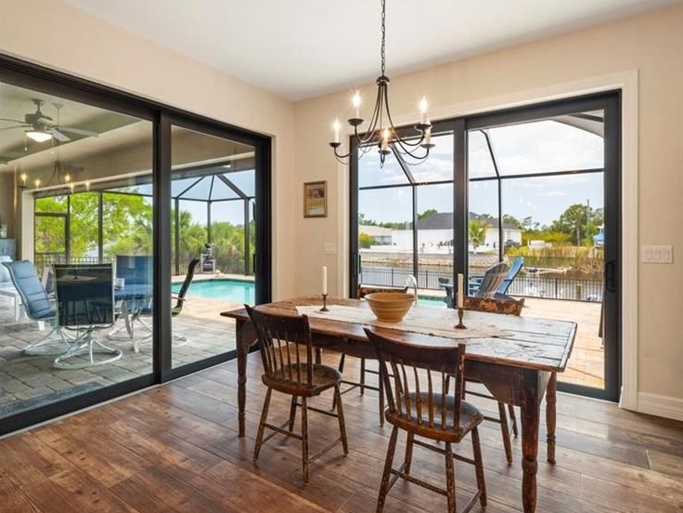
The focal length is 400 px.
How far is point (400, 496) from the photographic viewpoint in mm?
1977

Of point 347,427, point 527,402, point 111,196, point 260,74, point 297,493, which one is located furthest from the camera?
point 260,74

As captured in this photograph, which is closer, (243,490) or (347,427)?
(243,490)

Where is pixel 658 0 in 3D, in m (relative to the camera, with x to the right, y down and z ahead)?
(2.12, -1.70, 2.58)

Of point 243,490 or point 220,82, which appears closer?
point 243,490

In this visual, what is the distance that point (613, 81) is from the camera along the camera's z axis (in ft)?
9.33

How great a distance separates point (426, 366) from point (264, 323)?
98 centimetres

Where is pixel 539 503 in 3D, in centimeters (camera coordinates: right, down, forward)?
(95, 118, 192)

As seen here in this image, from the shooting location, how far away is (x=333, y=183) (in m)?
4.36

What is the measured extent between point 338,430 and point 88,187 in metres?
2.61

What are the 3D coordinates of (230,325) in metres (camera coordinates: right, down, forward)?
(-1.20, 0.75, 4.37)

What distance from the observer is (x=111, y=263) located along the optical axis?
127 inches

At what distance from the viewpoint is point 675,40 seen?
2.65m

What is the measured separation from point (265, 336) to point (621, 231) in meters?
2.69

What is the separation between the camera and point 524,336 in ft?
6.41

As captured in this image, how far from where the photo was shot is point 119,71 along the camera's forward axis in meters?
2.97

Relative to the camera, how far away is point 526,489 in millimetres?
1615

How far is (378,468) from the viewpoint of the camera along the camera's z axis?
2.21 m

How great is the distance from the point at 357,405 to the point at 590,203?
2473 mm

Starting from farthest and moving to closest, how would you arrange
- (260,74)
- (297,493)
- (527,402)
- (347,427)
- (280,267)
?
1. (280,267)
2. (260,74)
3. (347,427)
4. (297,493)
5. (527,402)

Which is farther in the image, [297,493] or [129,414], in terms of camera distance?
[129,414]

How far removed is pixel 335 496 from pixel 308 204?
10.4 feet

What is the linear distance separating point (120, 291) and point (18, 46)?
5.91 feet
